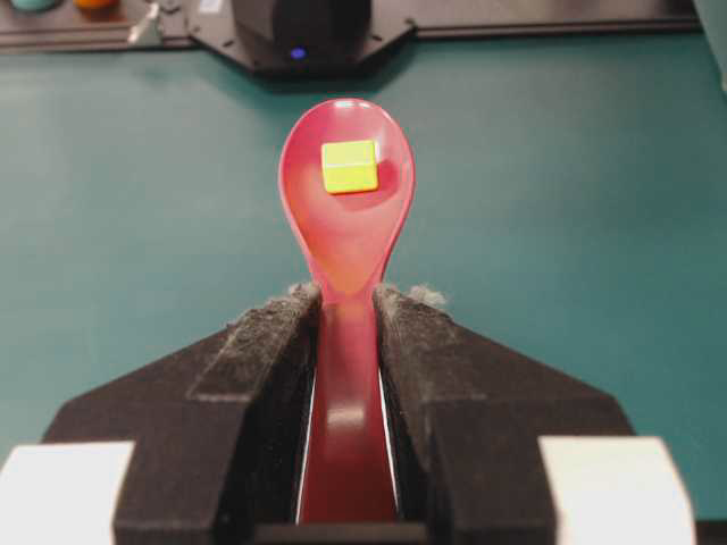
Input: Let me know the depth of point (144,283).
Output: 48.9 cm.
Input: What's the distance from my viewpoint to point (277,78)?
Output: 63.0 cm.
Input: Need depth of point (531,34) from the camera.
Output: 68.1 cm.
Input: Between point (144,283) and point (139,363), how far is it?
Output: 6.4 cm.
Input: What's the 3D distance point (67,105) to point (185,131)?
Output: 11.0 cm.
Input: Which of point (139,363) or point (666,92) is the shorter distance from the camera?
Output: Point (139,363).
